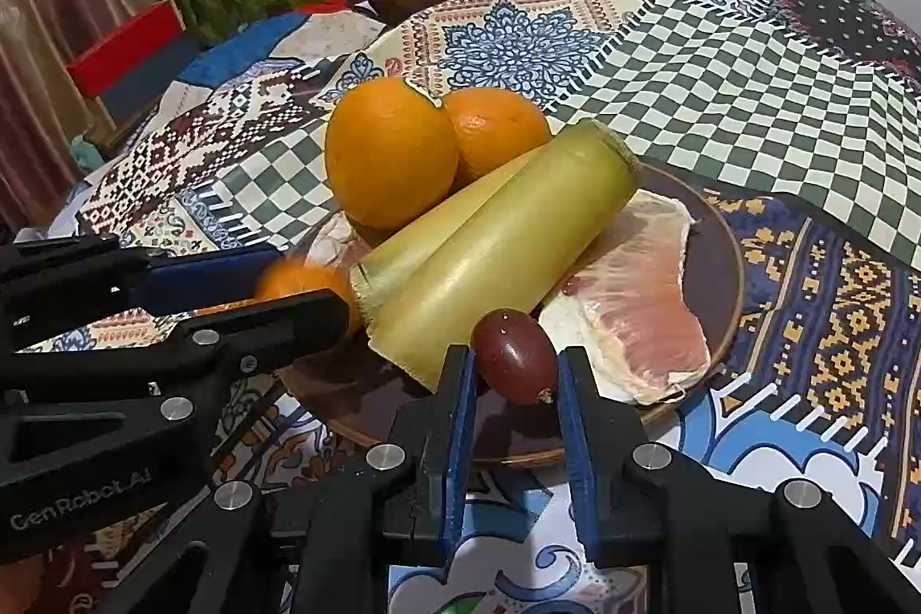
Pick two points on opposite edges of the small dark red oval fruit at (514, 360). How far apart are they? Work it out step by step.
True size ≈ 2.4 cm
Edge pixels: (510, 309), (518, 404)
Size in the image = sqrt((518 - 510)^2 + (404 - 309)^2) = 95 px
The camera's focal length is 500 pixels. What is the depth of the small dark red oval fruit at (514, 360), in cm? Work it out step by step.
Distance = focal length * true size / size in the image = 500 * 2.4 / 95 = 12.6 cm
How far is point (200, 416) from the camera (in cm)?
7.9
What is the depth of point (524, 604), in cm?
11.4
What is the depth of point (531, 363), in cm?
11.6
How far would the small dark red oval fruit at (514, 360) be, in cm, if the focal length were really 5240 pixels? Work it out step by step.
Distance = focal length * true size / size in the image = 5240 * 2.4 / 95 = 132.4 cm
